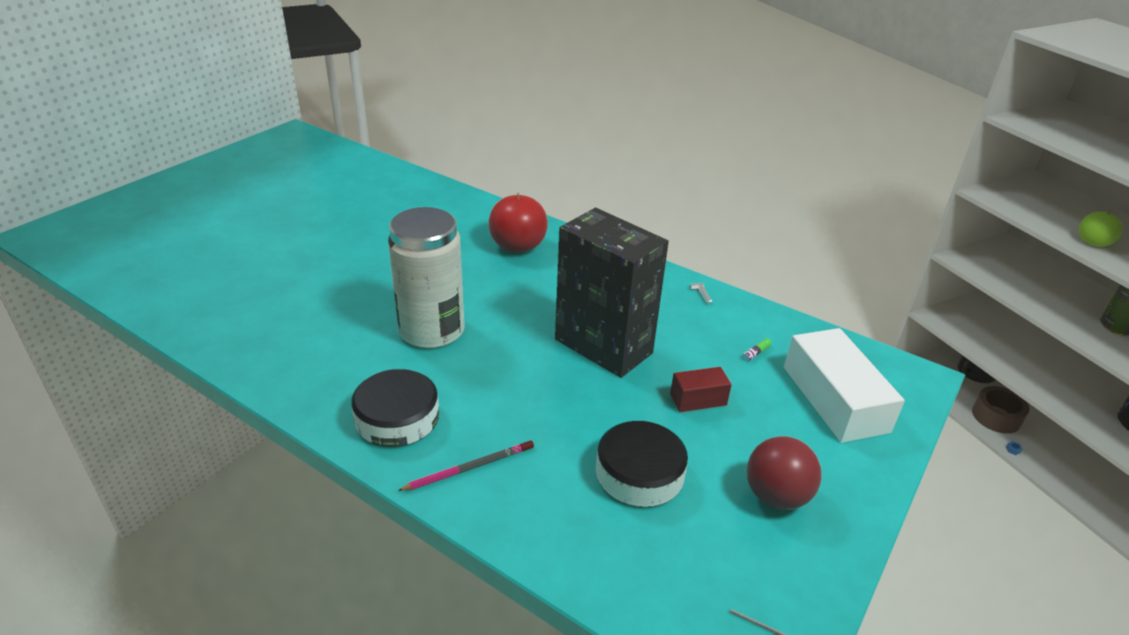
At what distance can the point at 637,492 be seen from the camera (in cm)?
70.1

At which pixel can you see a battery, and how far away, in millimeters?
[757,349], 893 millimeters

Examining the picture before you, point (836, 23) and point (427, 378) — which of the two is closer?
point (427, 378)

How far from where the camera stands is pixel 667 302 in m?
0.976

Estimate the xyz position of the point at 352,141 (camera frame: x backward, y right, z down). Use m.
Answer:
(-1.314, -0.360, -0.298)

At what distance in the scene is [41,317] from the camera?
113.5cm

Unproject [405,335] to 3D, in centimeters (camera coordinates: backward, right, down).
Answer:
(-88.1, -18.1, 2.1)

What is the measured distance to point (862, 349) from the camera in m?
0.916

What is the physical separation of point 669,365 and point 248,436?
1.047 m

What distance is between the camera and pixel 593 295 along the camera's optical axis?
828 millimetres

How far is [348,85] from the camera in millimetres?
3190

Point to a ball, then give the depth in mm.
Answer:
(784, 473), 681 mm

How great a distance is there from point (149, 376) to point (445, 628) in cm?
66.2

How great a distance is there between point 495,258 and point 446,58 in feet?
8.918

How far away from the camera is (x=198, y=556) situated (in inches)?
54.64

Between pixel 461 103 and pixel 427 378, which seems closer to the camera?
pixel 427 378

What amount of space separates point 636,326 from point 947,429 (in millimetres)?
1199

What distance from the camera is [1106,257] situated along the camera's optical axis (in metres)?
1.398

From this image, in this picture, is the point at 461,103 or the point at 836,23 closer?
the point at 461,103
